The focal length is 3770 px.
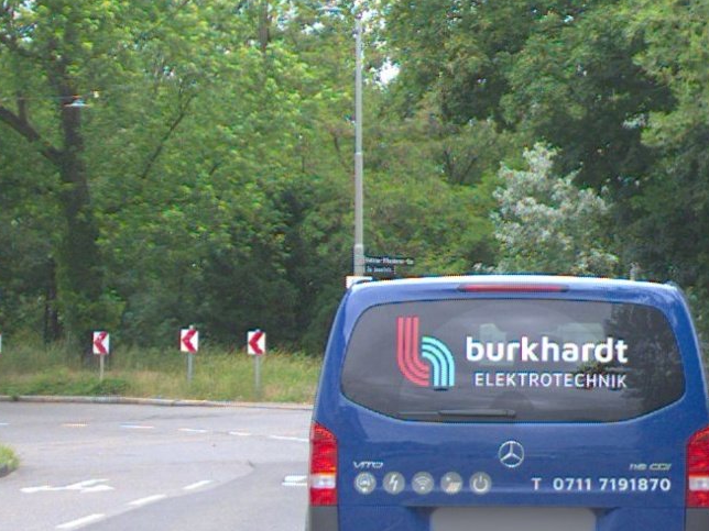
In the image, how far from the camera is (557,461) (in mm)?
15850

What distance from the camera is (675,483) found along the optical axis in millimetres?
15853

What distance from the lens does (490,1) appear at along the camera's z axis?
65660 mm

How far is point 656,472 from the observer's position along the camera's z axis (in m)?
15.9

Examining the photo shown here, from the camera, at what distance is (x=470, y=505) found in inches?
626

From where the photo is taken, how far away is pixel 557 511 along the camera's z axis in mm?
15853
